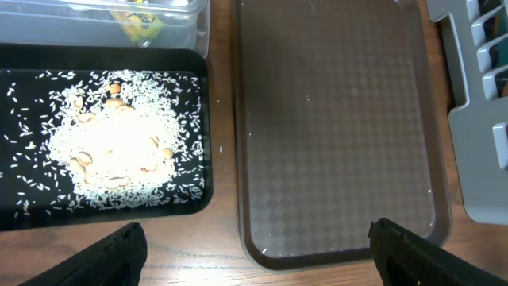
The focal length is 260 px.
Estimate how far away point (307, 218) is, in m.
0.331
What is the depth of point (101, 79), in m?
0.307
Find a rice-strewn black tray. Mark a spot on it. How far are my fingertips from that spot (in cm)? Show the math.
Where the fingertips would meet: pixel (253, 234), depth ≈ 9.5 cm
Rice-strewn black tray: pixel (41, 70), depth ≈ 29.6 cm
Ahead = object depth - fingertip depth = 29.6 - 9.5 = 20.1 cm
Right of the fingertips ≈ -24.8 cm
Down from the fingertips ≈ -11.8 cm
Total distance = √(ahead² + right² + down²) = √(20.1² + (-24.8)² + (-11.8)²) = 34.0 cm
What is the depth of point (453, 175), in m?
0.388
